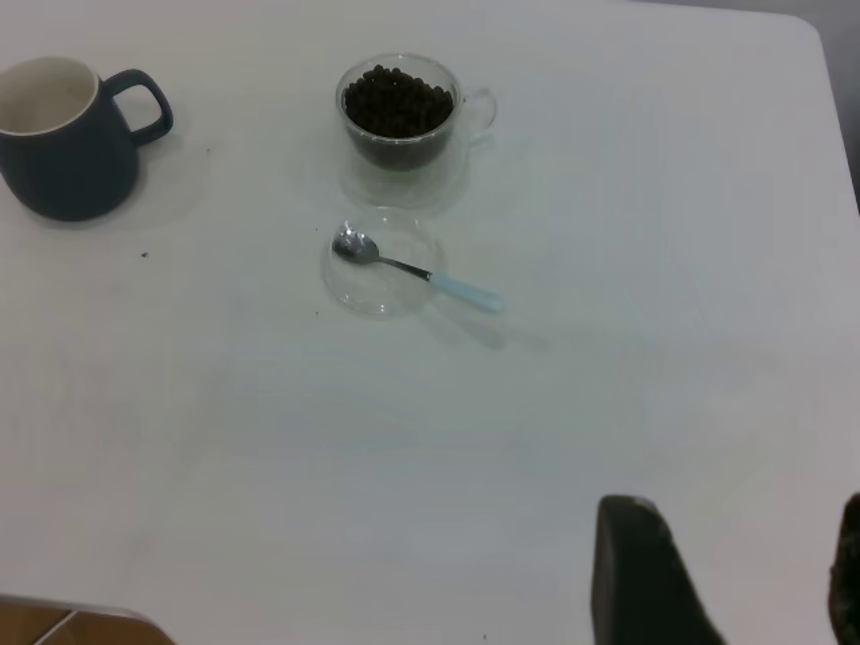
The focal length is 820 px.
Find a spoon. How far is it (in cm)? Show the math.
Position in the image: (354, 247)
Endpoints: (334, 235), (492, 312)
Apparent size = √((492 - 334)² + (312 - 235)²) = 176 px
Physical size ≈ 12.9 cm
Distance = focal length × physical size / apparent size = 820 × 12.9 / 176 = 60.1 cm
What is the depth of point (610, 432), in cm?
50.5
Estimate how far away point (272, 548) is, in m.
0.466
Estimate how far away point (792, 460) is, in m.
0.494
